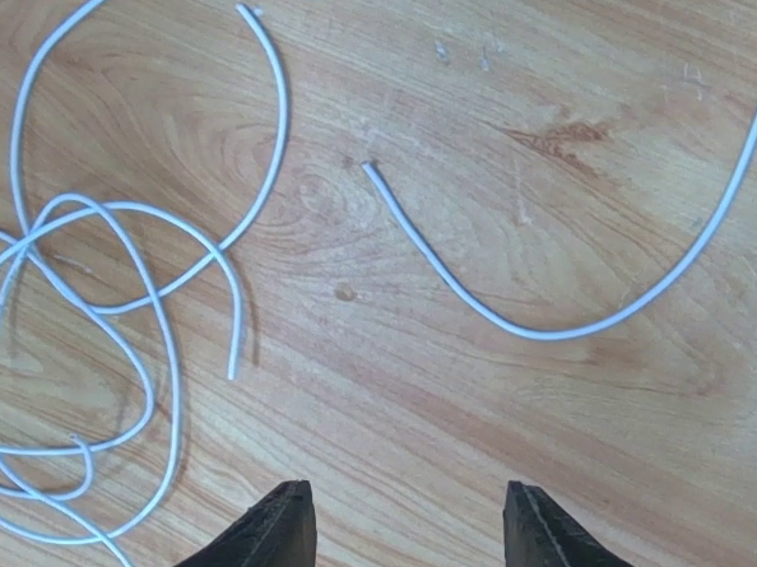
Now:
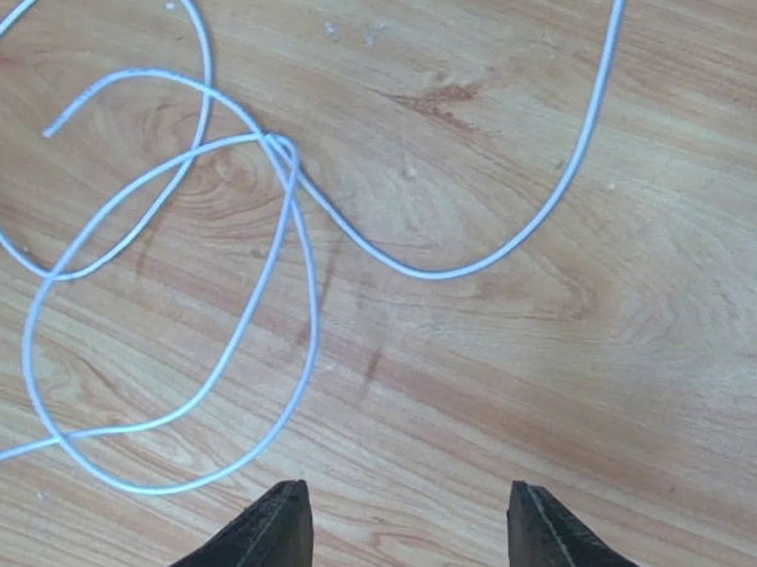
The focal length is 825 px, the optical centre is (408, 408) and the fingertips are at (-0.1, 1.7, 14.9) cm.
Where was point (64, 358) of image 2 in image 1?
[125, 389]
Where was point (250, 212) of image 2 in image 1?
[336, 250]
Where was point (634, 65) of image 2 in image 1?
out of view
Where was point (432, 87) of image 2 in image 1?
[555, 123]
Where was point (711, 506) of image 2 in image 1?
out of view
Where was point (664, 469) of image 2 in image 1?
out of view
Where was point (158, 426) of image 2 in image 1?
[223, 468]
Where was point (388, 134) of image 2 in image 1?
[499, 173]
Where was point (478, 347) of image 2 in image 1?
[584, 416]
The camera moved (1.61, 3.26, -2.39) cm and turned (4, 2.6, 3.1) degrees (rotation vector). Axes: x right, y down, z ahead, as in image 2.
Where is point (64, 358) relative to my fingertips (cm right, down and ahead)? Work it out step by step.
Same point in image 1: (125, 389)
Lens distortion: small
Without the rotation = (125, 389) rotated by (-4, -2.6, -3.1) degrees = (83, 463)
Shift in y = 463 − 358 = 105 px
Pixels from centre = 463 − 408 = 55 px
Depth = (focal length × move down − pixels from centre × move ahead) ÷ shift = (825 × 3.26 − 55 × (-2.39)) ÷ 105 = (2689.5 − (-131.45)) ÷ 105 = 2820.95 ÷ 105 = 26.9 cm
Right of the camera = (x − centre x) × depth ÷ focal length = (64 − 408) × 26.9 ÷ 825 = -11.2 cm
Down from the camera = (y − centre y) × depth ÷ focal length = (358 − 408) × 26.9 ÷ 825 = -1.6 cm
From the fingertips = (right, down, depth) − fingertips = (-11.2, -1.6, 26.9) − (-0.1, 1.7, 14.9) = (-11.1, -3.3, 12.0) cm
Between the fingers? no
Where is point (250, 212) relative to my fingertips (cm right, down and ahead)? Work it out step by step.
Same point in image 1: (336, 250)
Lens distortion: small
Without the rotation = (336, 250) rotated by (-4, -2.6, -3.1) degrees = (292, 313)
Shift in y = 313 − 212 = 101 px
Pixels from centre = 313 − 408 = -95 px
Depth = (focal length × move down − pixels from centre × move ahead) ÷ shift = (825 × 3.26 − (-95) × (-2.39)) ÷ 101 = (2689.5 − 227.05) ÷ 101 = 2462.45 ÷ 101 = 24.4 cm
Right of the camera = (x − centre x) × depth ÷ focal length = (250 − 408) × 24.4 ÷ 825 = -4.7 cm
Down from the camera = (y − centre y) × depth ÷ focal length = (212 − 408) × 24.4 ÷ 825 = -5.8 cm
From the fingertips = (right, down, depth) − fingertips = (-4.7, -5.8, 24.4) − (-0.1, 1.7, 14.9) = (-4.6, -7.5, 9.5) cm
Between the fingers? no
